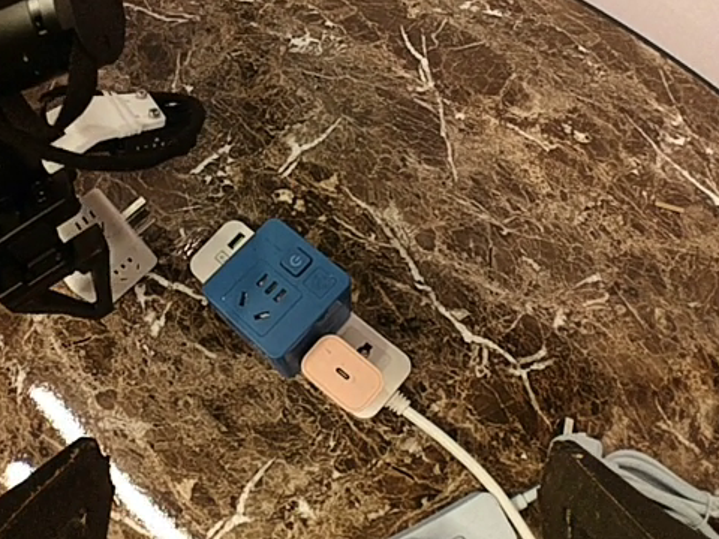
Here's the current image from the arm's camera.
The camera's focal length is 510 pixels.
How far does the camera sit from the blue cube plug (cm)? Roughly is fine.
Roughly 26 cm
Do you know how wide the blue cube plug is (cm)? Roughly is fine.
Roughly 6 cm
